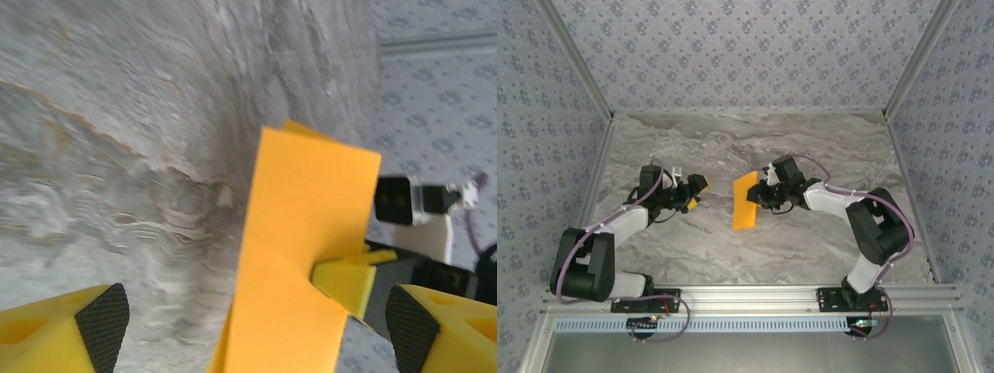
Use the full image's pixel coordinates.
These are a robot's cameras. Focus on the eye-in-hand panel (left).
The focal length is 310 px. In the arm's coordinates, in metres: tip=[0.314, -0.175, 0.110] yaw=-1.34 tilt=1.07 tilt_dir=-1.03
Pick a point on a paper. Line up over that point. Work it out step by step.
Paper: at (303, 248)
Going straight down, the gripper lands at: (75, 243)
Gap right in the image ≈ 0.111 m
Gap up in the image ≈ -0.026 m
Image right, in the arm's axes = (cos(yaw), sin(yaw)) = (cos(-1.34), sin(-1.34)) = (0.229, -0.973)
Image up, in the arm's axes = (-sin(yaw), cos(yaw)) = (0.973, 0.229)
Move = gap right × image right + gap up × image up = 0.111 × (0.229, -0.973) + (-0.026) × (0.973, 0.229) = (0.000, -0.114) m
New position = tip + move = (0.314, -0.175) + (0.000, -0.114) = (0.314, -0.289) m
Distance to move = √(0.000² + (-0.114)²) = 0.114 m
Lined up before the move (within 0.02 m)? 0.114 ≥ 0.02, so no
